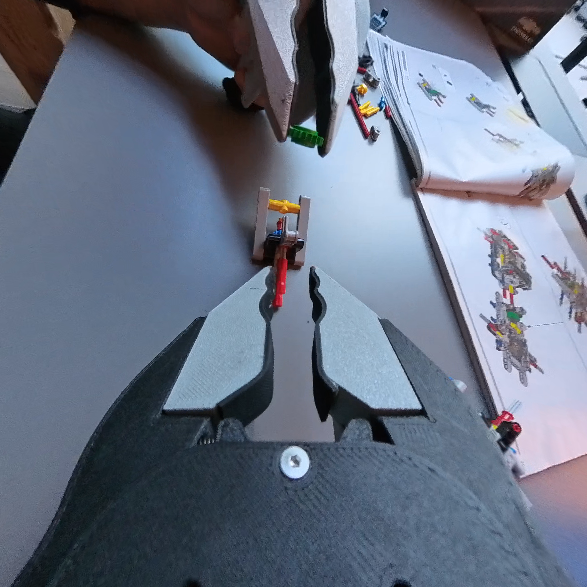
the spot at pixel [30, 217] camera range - 6.3 inches
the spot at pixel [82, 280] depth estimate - 6.1 inches
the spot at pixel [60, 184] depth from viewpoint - 6.7 inches
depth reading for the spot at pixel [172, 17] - 8.3 inches
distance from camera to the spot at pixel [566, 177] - 11.0 inches
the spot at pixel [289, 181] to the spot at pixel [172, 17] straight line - 6.6 inches
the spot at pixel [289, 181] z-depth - 8.8 inches
